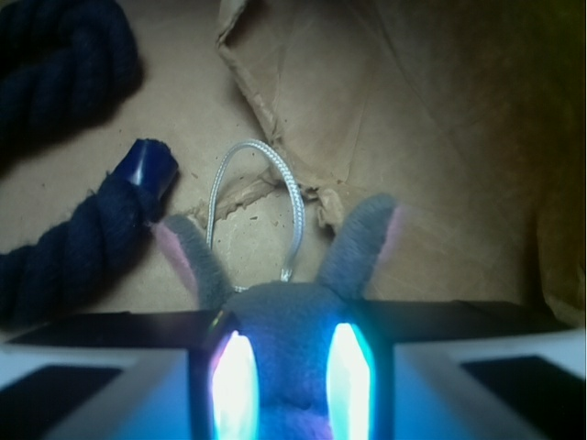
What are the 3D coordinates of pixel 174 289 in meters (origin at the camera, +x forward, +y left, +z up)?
(0.078, 0.027, -0.017)

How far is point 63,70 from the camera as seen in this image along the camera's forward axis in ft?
0.237

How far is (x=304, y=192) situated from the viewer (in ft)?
0.272

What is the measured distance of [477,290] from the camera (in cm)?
8.4

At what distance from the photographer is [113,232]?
66 mm

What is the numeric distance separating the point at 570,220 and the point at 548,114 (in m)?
0.030

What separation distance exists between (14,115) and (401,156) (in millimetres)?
106

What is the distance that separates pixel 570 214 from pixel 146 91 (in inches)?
4.81

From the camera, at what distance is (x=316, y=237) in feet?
0.279

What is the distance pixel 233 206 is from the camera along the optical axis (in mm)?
84

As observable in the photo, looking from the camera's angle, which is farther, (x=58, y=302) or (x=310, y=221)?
(x=310, y=221)

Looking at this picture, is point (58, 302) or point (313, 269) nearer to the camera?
point (58, 302)

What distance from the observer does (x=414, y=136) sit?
0.306 ft

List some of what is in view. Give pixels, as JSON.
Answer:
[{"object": "gray animal", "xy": [286, 307]}]

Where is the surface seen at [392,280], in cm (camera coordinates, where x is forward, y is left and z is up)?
(8.2, -3.1, -1.5)

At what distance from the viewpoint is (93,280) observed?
0.065 m

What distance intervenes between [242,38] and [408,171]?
61 mm
